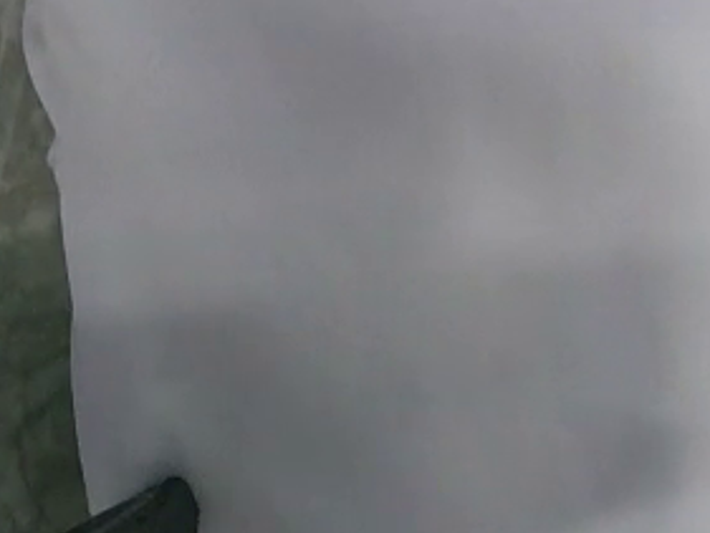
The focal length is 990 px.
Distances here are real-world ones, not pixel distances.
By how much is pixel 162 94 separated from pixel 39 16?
1.7cm

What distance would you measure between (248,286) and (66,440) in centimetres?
3.9

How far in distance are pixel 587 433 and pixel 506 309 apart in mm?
31

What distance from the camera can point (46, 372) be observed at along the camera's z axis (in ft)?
0.51

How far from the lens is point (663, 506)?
186mm

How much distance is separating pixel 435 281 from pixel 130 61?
5.4 cm

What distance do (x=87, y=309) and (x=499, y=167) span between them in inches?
2.56

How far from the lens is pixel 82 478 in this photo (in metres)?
0.16

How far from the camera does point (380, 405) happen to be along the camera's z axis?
0.519 ft

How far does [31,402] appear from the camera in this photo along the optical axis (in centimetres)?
15.6

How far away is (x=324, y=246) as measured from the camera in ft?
0.49

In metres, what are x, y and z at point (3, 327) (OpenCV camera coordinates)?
(-0.050, 0.009, 0.153)

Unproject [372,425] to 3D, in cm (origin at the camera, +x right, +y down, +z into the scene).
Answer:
(0.3, 2.6, 15.8)

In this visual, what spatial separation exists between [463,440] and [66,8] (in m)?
0.09

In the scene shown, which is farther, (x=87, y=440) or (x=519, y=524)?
(x=519, y=524)

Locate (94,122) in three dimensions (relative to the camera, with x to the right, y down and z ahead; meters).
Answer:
(-0.033, -0.018, 0.137)

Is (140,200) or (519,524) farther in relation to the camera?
(519,524)

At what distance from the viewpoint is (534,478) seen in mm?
173

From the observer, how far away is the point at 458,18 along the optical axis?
151mm

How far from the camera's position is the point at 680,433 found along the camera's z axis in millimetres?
184
